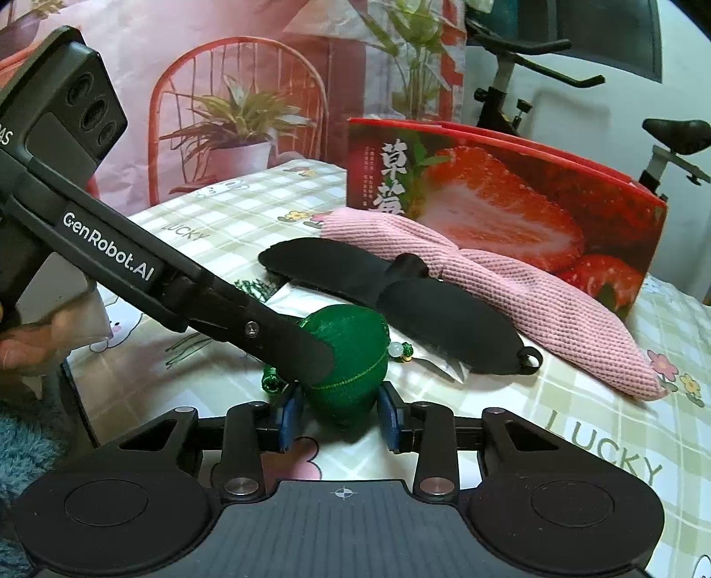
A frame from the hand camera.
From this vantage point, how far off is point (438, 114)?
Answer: 34.1 inches
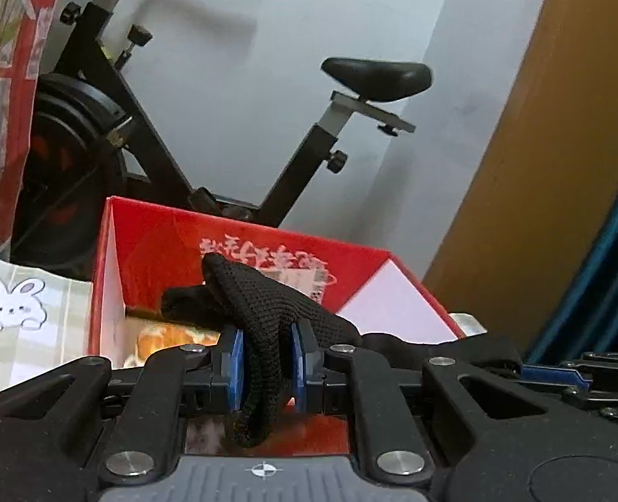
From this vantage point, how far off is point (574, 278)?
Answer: 33.3 inches
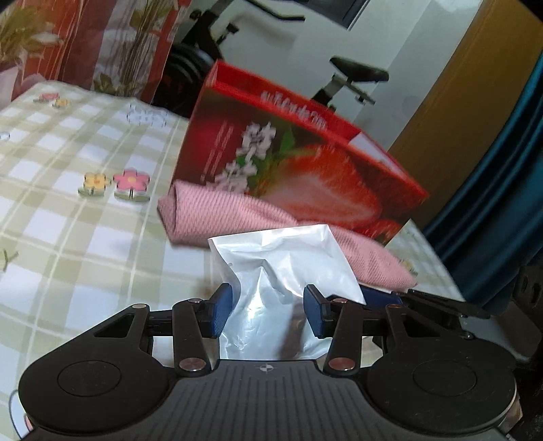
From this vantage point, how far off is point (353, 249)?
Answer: 11.5 inches
